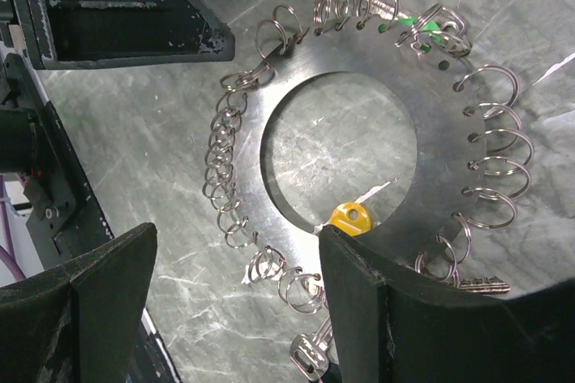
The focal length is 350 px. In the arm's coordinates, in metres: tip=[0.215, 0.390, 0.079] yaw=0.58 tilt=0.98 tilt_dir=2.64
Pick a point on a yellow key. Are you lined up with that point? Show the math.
Yellow key: pixel (351, 218)
Where the gripper would land if lowered vertically: (308, 214)
Error right in the image ≈ 0.026 m
Error up in the image ≈ -0.001 m
Image right, in the arm's axes = (cos(yaw), sin(yaw)) = (cos(0.58), sin(0.58)) = (0.836, 0.548)
Image up, in the arm's axes = (-sin(yaw), cos(yaw)) = (-0.548, 0.836)
Move = error right * image right + error up * image up = 0.026 * (0.836, 0.548) + (-0.001) * (-0.548, 0.836) = (0.022, 0.013) m
New position = tip + move = (0.215, 0.390) + (0.022, 0.013) = (0.237, 0.403) m
Distance to move = sqrt(0.022^2 + 0.013^2) = 0.026 m
Lined up (within 0.02 m)? 0.026 >= 0.02, so no
